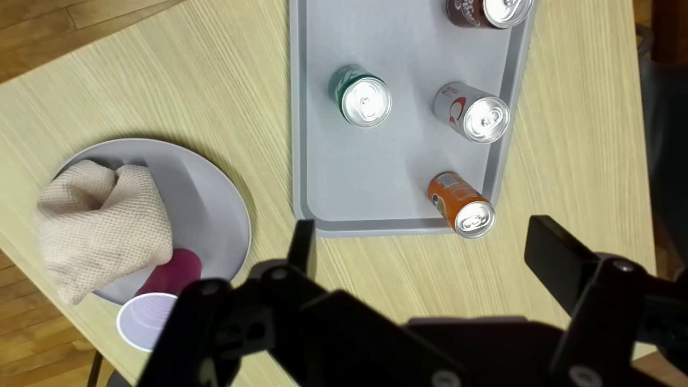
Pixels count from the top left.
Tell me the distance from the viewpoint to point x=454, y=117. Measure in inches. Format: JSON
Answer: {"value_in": 18.2}
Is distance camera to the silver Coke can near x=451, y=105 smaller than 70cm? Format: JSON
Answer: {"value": true}
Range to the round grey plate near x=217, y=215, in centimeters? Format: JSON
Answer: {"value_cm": 55.2}
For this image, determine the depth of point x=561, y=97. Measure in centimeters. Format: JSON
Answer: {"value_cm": 55.8}
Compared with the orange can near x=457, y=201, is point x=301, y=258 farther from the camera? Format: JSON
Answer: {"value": false}
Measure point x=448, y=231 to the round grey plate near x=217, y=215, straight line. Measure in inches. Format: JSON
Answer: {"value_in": 13.5}
